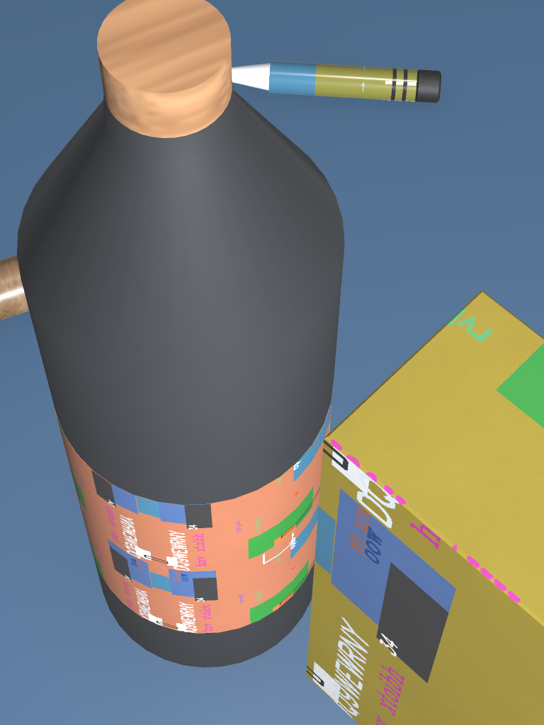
Q: Which lies at the greater depth: the marker at 341,81 or pixel 525,330?
A: The marker at 341,81.
Q: How much distance lies between the marker at 341,81 and the bottle at 188,338, point to point?
A: 36.2 centimetres.
Q: How far does the camera sit from pixel 145,528?
A: 47.7 centimetres.
Q: Between the bottle at 188,338 and pixel 367,578, which is at greater depth?
A: Pixel 367,578.
Q: Estimate how far from the lens pixel 449,371 is.
A: 41.8 centimetres.
